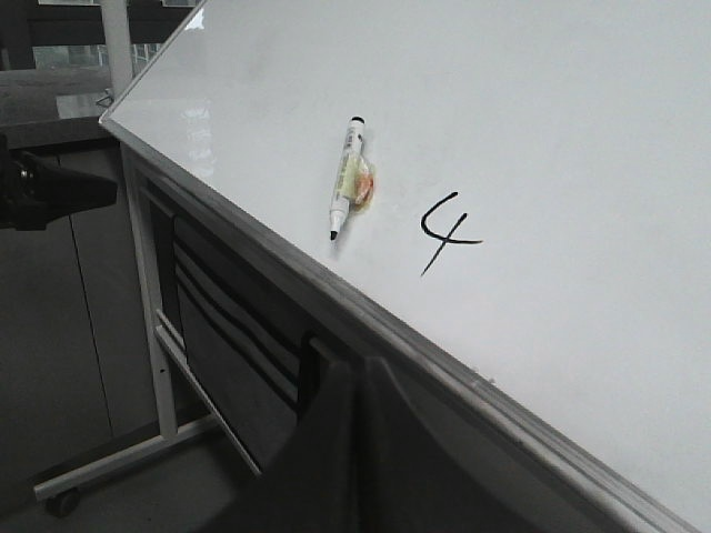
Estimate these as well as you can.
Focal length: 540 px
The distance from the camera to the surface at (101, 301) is 1.147m.
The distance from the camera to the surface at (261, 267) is 0.560m.
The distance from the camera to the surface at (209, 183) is 0.633m.
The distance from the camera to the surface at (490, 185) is 0.408m.
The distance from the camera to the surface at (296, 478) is 0.072m.
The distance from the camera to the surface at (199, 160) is 0.671m.
